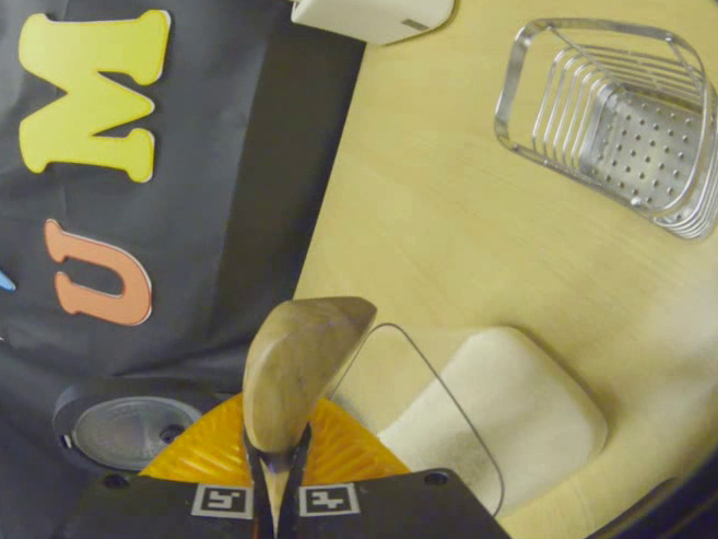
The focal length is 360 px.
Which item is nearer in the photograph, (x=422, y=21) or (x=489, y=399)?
(x=489, y=399)

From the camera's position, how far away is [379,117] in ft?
1.754

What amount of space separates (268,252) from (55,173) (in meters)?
0.523

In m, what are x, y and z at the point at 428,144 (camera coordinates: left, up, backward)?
(-0.095, 0.174, -0.426)

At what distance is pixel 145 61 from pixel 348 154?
1.350ft

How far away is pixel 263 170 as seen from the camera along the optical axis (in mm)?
650

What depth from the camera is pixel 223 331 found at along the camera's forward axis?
955 millimetres

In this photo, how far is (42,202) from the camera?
1.785ft

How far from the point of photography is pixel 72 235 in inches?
24.56

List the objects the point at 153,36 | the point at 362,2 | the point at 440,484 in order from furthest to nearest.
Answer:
the point at 153,36
the point at 362,2
the point at 440,484

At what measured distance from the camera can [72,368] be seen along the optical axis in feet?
2.890

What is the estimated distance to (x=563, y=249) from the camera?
0.843 ft

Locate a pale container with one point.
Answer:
[503, 419]

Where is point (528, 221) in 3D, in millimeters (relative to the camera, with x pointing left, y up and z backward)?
(-154, 46, -294)

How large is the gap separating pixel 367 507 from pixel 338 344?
5.6cm

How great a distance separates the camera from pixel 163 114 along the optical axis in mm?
507

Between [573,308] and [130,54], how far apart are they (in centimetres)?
70.1

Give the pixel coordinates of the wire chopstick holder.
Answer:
(616, 124)

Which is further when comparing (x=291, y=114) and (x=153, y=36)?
(x=291, y=114)
